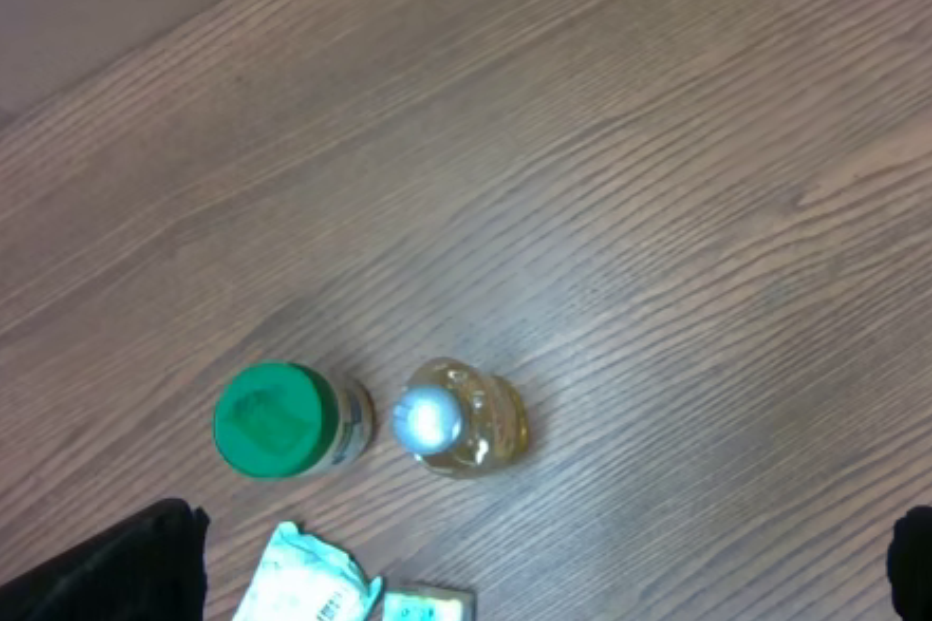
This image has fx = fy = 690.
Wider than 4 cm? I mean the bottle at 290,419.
yep

